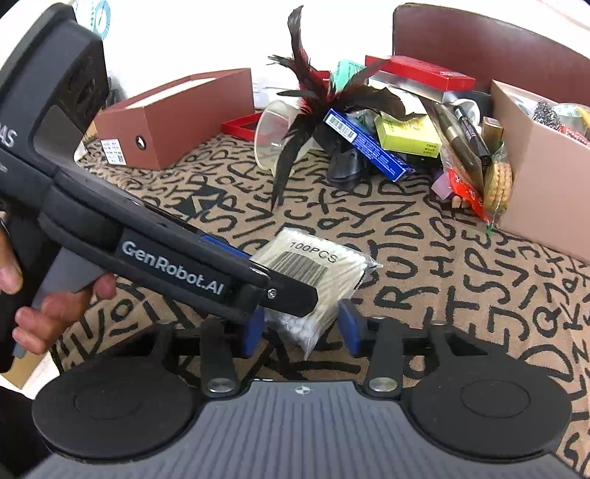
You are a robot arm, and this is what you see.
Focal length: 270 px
Query: Compared with the brown shoebox at pixel [177, 114], is the spot at [195, 70] closer to the camera?
Options: No | Yes
Result: No
Query: Now find how far the spot at [195, 70] is from the brown shoebox at pixel [177, 114].
Options: 3 inches | 5 inches | 9 inches | 16 inches
Result: 16 inches
Query: Pick the farther one: the spot at [133, 317] or the spot at [387, 17].
Options: the spot at [133, 317] | the spot at [387, 17]
Result: the spot at [387, 17]
Query: Which has the larger depth value, the spot at [217, 81] or the spot at [310, 167]?
Options: the spot at [217, 81] | the spot at [310, 167]
Result: the spot at [217, 81]
Query: In three-dimensional space, how far apart are the spot at [133, 317] and the spot at [217, 81]?
Options: 8 inches | 16 inches | 11 inches
Result: 16 inches
Query: Is the spot at [365, 36] more in the foreground than the spot at [412, 363]?
Options: Yes | No
Result: No
Query: In the actual world, the spot at [412, 363] is how far from the spot at [387, 17]?
Options: 22 inches | 37 inches
Result: 22 inches
